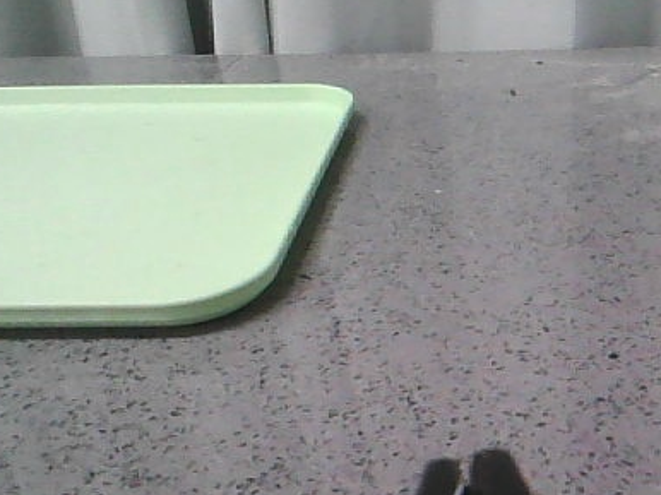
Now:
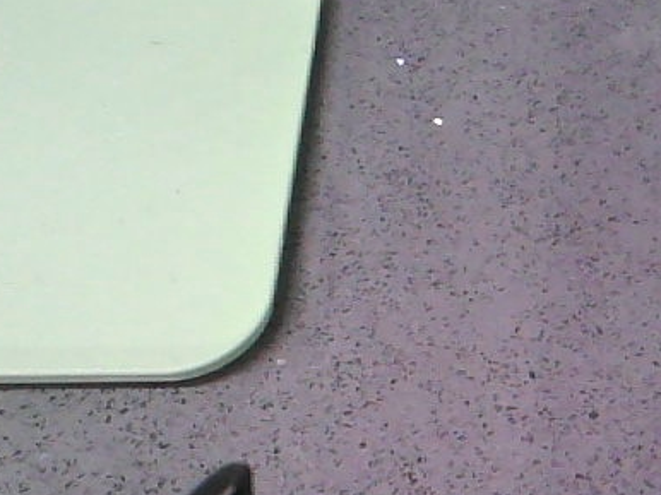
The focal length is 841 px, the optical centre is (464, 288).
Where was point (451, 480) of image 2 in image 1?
[454, 402]
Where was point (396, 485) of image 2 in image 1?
[392, 406]
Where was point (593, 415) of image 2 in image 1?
[613, 356]
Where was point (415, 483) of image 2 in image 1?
[413, 405]
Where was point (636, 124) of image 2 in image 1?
[645, 178]
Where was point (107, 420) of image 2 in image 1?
[83, 360]
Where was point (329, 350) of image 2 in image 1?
[330, 313]
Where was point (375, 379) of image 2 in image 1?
[377, 332]
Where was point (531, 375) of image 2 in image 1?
[545, 329]
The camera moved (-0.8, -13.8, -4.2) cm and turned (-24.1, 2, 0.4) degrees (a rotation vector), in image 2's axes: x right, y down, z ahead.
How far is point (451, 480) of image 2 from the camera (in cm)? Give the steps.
In image 1: (454, 402)
Lens distortion: small
Without the rotation = (454, 402) rotated by (24.1, -2, -0.4) degrees = (423, 41)
Disparity in y = 41 - 480 = -439 px
Pixels from centre = 41 - 288 = -247 px
Depth = (focal length * move down - pixels from centre * move ahead) / disparity = (841 * (-13.8) - (-247) * (-4.2)) / (-439) = (-11605.8 - 1037.4) / (-439) = -12643.2 / (-439) = 28.8 cm
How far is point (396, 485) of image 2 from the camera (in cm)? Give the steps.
In image 1: (392, 406)
Lens distortion: small
Without the rotation = (392, 406) rotated by (24.1, -2, -0.4) degrees = (359, 45)
Disparity in y = 45 - 485 = -440 px
Pixels from centre = 45 - 288 = -243 px
Depth = (focal length * move down - pixels from centre * move ahead) / disparity = (841 * (-13.8) - (-243) * (-4.2)) / (-440) = (-11605.8 - 1020.6) / (-440) = -12626.4 / (-440) = 28.7 cm
